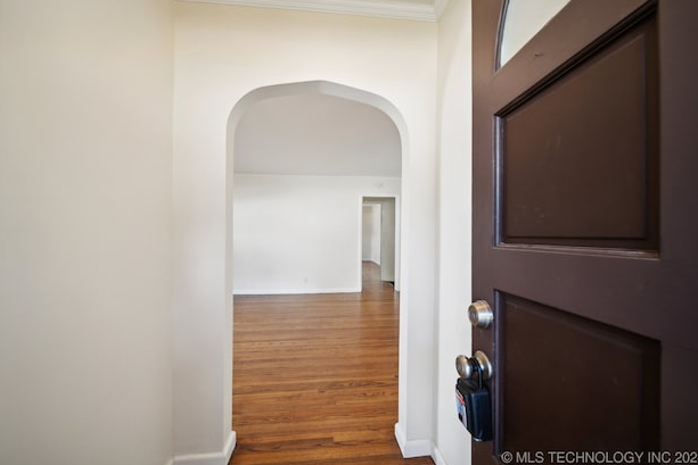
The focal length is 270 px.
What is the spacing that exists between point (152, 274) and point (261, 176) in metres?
4.03

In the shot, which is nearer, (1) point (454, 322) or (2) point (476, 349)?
(2) point (476, 349)

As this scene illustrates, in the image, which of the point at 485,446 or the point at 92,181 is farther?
the point at 92,181

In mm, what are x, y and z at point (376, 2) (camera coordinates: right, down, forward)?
(135, -1167, 1338)

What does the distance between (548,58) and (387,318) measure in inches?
139

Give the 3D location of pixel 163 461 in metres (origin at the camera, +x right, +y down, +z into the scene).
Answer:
(-0.86, 1.06, 1.23)

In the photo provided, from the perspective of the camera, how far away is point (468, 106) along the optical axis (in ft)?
3.69

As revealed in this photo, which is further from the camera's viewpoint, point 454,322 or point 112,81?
point 454,322

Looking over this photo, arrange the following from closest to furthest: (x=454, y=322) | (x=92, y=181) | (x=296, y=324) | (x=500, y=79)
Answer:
(x=500, y=79) → (x=92, y=181) → (x=454, y=322) → (x=296, y=324)

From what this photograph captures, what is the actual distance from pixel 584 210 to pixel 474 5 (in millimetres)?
668

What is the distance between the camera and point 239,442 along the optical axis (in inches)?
59.8

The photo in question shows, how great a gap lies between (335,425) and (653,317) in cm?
177

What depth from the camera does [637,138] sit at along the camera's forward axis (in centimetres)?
38

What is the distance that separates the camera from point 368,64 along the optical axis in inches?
54.4

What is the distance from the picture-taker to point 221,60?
50.8 inches

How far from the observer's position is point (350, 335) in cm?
307

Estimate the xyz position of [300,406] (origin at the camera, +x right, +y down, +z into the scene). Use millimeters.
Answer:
(-340, 1195, 1835)

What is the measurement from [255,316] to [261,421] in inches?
84.8

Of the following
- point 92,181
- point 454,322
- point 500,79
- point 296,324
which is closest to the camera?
point 500,79

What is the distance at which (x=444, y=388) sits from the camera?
1.32m

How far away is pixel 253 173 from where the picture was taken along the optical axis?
4.84 meters

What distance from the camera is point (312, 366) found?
7.78ft

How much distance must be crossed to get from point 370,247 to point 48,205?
9579 mm
